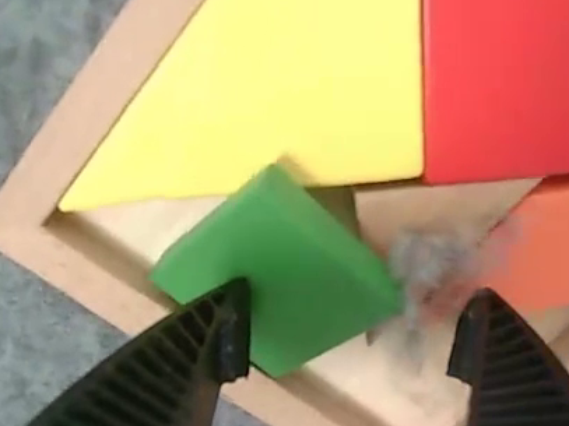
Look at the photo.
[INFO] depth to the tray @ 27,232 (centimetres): 12.0
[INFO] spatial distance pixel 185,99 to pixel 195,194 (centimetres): 1.8
